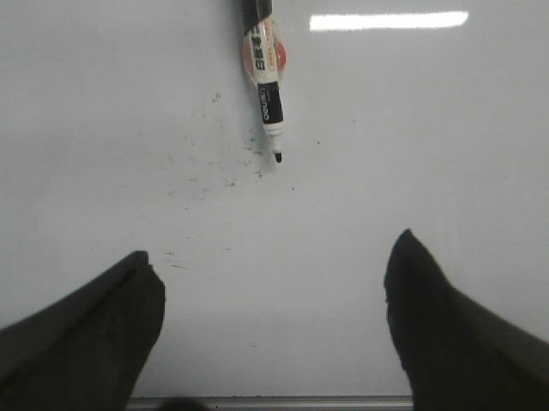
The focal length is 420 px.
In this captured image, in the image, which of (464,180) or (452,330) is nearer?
(452,330)

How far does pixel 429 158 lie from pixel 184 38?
19.9 cm

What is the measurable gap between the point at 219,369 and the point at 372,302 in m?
0.15

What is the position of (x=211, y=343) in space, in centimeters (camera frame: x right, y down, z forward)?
(-5.7, 14.2, 38.0)

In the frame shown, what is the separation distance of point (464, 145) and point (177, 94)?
0.21 meters

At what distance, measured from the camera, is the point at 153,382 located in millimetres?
395

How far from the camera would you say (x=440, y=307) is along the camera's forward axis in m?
0.09

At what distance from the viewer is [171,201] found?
0.33 meters

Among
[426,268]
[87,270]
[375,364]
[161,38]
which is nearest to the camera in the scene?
[426,268]

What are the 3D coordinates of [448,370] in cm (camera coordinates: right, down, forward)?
(3.4, 3.6, 8.3)

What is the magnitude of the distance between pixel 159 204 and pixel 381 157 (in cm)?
17.7

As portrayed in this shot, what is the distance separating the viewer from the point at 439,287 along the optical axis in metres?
0.09

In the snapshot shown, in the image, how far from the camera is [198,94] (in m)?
0.30

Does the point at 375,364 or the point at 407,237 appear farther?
the point at 375,364

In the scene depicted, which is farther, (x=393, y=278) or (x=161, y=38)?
(x=161, y=38)

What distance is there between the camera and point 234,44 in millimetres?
293

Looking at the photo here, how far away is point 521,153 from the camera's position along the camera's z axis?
1.049 ft

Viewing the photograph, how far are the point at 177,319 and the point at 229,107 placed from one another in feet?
0.64

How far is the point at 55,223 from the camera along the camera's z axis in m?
0.34

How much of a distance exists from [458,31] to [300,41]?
0.11 metres

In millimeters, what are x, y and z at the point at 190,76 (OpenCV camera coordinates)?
(-60, -78, 299)

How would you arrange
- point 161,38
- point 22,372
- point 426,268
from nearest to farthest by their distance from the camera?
point 22,372 → point 426,268 → point 161,38

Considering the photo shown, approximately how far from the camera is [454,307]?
8.4cm
